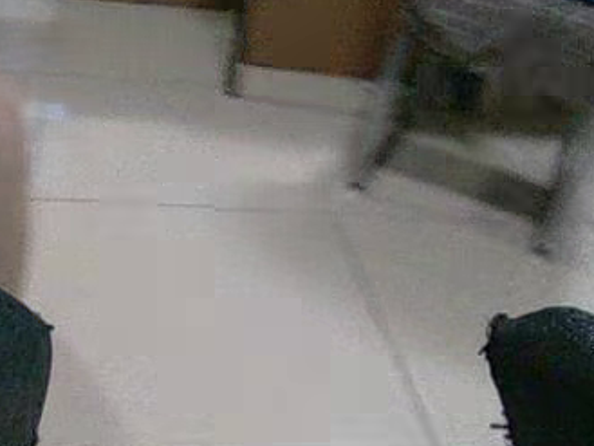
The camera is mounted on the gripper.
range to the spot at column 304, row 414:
94.1cm
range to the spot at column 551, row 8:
121.1cm
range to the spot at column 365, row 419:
95.8cm
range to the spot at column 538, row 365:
9.2cm
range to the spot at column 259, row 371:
98.7cm
